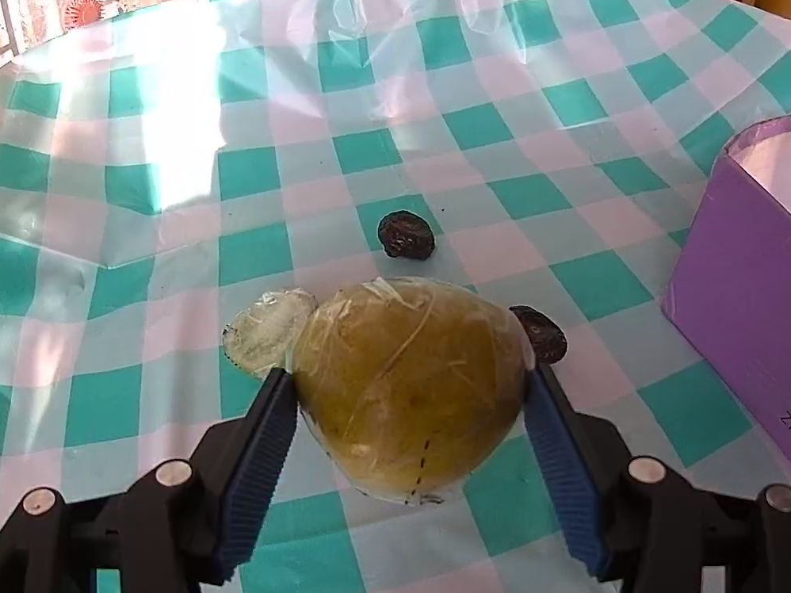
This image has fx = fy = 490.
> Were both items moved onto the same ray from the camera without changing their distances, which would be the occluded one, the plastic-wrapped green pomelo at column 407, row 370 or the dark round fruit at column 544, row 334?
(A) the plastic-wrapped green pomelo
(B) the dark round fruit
(B)
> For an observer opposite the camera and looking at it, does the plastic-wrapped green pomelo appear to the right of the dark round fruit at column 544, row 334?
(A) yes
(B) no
(A)
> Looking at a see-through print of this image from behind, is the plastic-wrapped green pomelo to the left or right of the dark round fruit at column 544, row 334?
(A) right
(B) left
(A)
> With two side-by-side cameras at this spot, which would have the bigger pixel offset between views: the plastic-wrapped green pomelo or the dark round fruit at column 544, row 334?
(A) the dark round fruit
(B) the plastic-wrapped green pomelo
(B)
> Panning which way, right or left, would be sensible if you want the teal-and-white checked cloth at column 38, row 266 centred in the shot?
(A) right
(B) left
(B)
